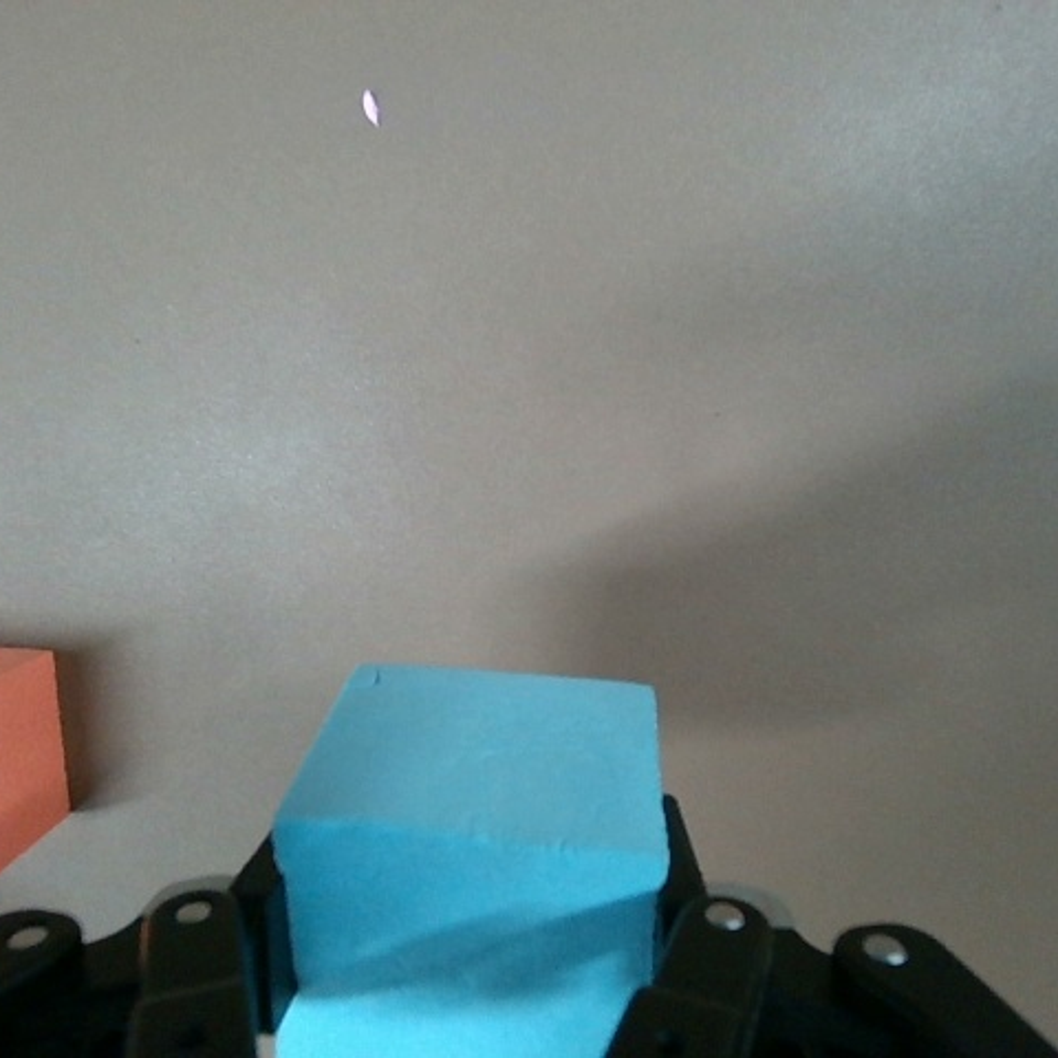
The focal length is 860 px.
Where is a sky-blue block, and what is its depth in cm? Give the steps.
Position in the image: (470, 836)
Edges: (278, 861), (666, 861)
Size in pixels = 666 - 278 = 388 px
Physical size ≈ 5.9 cm
Depth = focal length × physical size / size in pixels = 860 × 5.9 / 388 = 13.1 cm
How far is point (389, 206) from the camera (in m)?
0.248
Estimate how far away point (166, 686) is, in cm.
28.0
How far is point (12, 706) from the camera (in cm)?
26.0
